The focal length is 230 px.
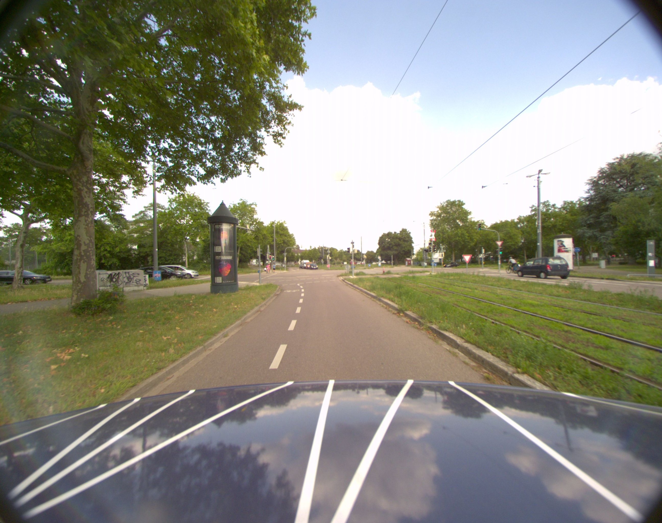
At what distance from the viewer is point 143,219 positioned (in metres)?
42.1

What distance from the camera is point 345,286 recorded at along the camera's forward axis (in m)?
14.9

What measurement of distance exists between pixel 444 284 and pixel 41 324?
56.5 feet

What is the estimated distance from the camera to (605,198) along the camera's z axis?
125 feet

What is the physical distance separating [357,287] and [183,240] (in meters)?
46.1

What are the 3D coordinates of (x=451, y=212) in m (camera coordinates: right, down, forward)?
(33.84, -14.53, 65.92)

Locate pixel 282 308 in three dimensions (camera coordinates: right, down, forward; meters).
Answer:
(-1.94, 1.72, 9.00)

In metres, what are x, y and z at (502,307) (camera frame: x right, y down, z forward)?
(5.79, 1.47, 7.91)

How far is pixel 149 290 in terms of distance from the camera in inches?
649

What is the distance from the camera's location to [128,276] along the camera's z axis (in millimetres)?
15626

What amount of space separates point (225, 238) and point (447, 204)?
215 ft

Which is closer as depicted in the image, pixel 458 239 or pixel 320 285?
pixel 320 285

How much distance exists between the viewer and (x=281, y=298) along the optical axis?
11.6m

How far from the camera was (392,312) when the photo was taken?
7.15 metres

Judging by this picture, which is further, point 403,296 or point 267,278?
point 267,278

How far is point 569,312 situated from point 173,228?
1868 inches

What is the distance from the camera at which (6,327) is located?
6.14 m

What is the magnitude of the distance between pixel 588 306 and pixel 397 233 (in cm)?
7353

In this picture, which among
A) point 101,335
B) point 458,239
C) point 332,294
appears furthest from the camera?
point 458,239

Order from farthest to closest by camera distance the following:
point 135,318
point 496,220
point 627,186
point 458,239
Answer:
point 496,220, point 458,239, point 627,186, point 135,318

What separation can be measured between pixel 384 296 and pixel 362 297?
136 centimetres

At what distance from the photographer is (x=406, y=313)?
21.5ft

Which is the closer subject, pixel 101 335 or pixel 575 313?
pixel 101 335
